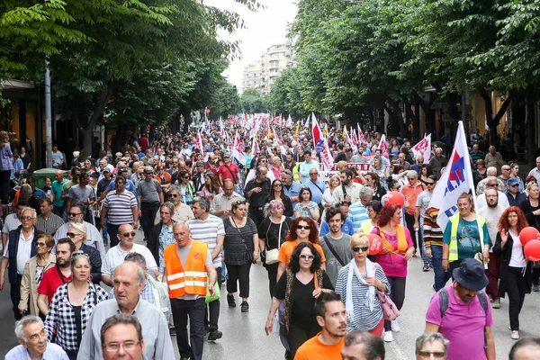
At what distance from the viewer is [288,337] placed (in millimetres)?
7277

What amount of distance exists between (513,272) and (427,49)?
17.4 meters

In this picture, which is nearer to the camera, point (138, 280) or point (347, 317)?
point (138, 280)

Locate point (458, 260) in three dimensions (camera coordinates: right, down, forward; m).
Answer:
(2.09, 0.89, 9.40)

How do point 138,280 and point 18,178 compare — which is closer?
point 138,280

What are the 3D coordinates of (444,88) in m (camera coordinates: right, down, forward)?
(5.82, -3.05, 28.36)

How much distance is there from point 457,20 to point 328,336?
1720 centimetres

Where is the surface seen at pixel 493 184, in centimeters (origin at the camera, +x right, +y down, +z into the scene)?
(322, 7, 1220)

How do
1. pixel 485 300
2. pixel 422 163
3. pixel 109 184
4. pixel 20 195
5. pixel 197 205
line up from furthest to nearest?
pixel 422 163
pixel 109 184
pixel 20 195
pixel 197 205
pixel 485 300

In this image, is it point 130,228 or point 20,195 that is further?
point 20,195

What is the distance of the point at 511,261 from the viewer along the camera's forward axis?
32.9 ft

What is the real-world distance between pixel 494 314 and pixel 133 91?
75.4ft

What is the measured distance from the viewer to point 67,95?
30.7 m

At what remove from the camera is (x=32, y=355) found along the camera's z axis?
222 inches

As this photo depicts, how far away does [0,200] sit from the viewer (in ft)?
62.1

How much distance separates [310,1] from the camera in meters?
58.5

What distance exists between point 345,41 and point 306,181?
22.4m

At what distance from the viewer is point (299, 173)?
17.7 m

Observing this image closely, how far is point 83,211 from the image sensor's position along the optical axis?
10586mm

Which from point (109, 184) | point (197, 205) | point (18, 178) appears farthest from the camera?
point (18, 178)

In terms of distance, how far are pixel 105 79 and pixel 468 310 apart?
2280 cm

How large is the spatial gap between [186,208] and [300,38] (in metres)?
53.0

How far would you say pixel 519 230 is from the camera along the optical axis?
10188 mm
